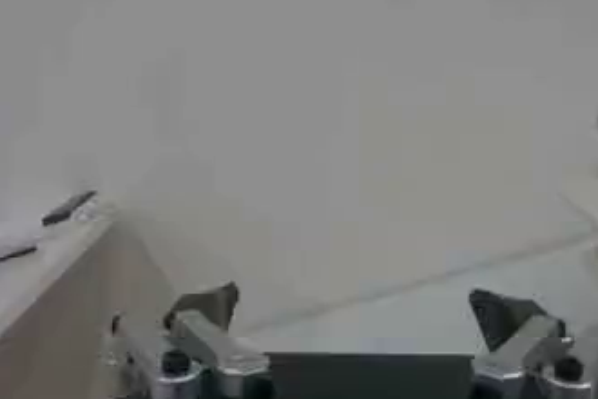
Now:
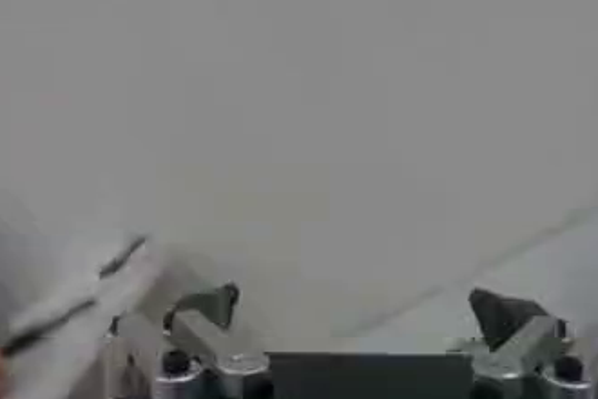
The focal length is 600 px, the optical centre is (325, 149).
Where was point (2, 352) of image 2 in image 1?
out of view
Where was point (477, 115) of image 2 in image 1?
[434, 148]
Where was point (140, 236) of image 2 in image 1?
[88, 191]
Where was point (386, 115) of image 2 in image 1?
[350, 129]
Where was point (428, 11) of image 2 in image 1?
[410, 43]
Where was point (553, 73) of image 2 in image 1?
[511, 126]
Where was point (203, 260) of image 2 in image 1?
[146, 228]
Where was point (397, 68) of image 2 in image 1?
[370, 88]
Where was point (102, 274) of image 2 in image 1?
[45, 222]
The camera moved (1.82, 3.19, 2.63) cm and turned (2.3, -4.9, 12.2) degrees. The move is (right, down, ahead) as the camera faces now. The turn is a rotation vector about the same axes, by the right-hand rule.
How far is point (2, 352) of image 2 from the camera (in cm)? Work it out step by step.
Match in image 1: out of view, so can't triangulate
Estimated depth ≈ 63.4 cm
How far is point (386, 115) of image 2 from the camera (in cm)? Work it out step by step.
Match in image 1: (350, 129)
Lens distortion: small
Without the rotation = (350, 129) rotated by (-2.3, 4.9, -12.2) degrees = (399, 143)
Disparity in y = 143 − 115 = 28 px
Pixels from centre = 143 − 149 = -6 px
Depth = (focal length × move down − pixels from centre × move ahead) / disparity = (600 × 3.19 − (-6) × 2.63) / 28 = (1914 − (-15.78)) / 28 = 1929.78 / 28 = 68.9 cm
